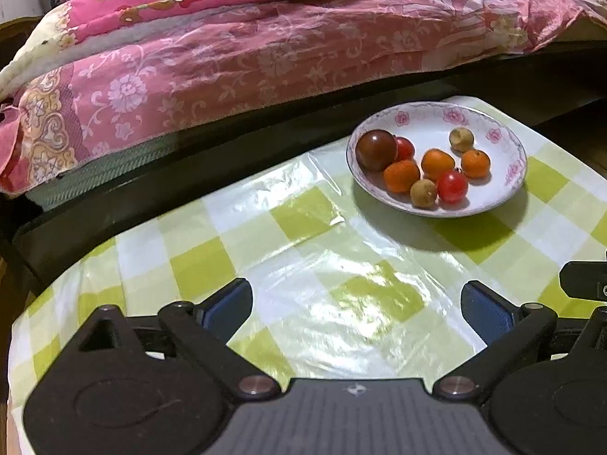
Query: If a slot were cut just big enough for the cherry tomato at (450, 184) to pass through lying flat, could the floral plate at (425, 122) also pass through it? Answer in JSON.
Result: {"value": "no"}
Query: Which is more likely to get stuck when fed through a small hole, the cherry tomato at (450, 184) or the floral plate at (425, 122)? Answer in JSON.
Result: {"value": "the floral plate"}
